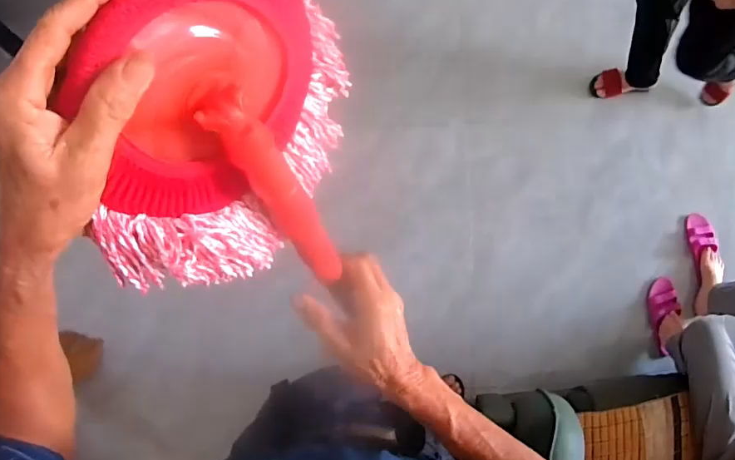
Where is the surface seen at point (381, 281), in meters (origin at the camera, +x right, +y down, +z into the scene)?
(0.013, 0.047, 0.467)

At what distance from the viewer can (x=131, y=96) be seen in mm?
215

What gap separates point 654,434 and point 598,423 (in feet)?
0.448

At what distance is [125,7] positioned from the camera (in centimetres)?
20.3

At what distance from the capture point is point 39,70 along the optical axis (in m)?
0.188

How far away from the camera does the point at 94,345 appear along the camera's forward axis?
145.6 centimetres

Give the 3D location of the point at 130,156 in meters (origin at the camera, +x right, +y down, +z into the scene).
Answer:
(-0.125, -0.035, 0.250)

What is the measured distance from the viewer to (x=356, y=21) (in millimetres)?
1478

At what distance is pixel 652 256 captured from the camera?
129.5 centimetres

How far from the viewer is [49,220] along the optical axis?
0.210 meters

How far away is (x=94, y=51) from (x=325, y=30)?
0.564ft

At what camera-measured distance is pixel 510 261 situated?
1340 millimetres

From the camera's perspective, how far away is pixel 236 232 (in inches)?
12.73

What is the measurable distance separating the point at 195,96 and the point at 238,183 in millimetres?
79

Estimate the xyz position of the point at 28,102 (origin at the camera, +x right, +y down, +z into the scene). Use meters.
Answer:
(-0.152, -0.050, 0.188)

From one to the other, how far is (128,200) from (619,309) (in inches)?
52.69
